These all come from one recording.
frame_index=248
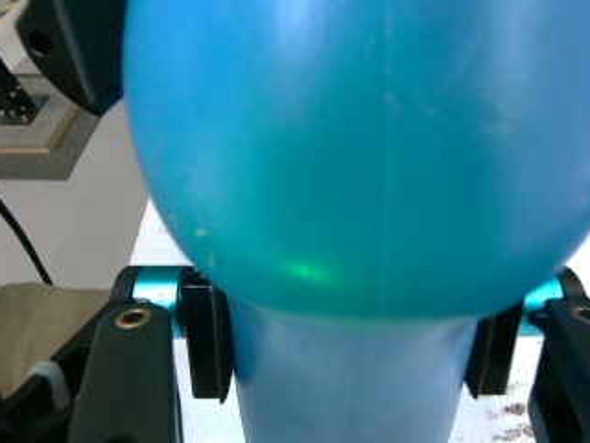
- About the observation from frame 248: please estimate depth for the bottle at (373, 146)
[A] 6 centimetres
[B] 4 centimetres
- B
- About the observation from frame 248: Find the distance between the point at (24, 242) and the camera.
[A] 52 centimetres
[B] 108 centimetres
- A
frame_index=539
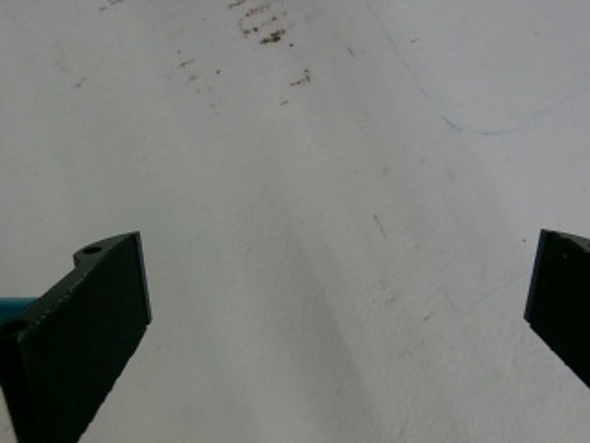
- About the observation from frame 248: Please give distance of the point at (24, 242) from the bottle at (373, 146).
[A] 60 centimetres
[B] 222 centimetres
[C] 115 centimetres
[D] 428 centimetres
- A
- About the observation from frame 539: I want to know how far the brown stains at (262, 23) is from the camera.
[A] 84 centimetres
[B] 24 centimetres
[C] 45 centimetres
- B
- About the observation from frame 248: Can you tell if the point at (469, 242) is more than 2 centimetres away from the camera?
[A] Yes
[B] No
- A
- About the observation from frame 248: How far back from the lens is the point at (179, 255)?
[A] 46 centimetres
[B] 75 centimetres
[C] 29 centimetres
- C
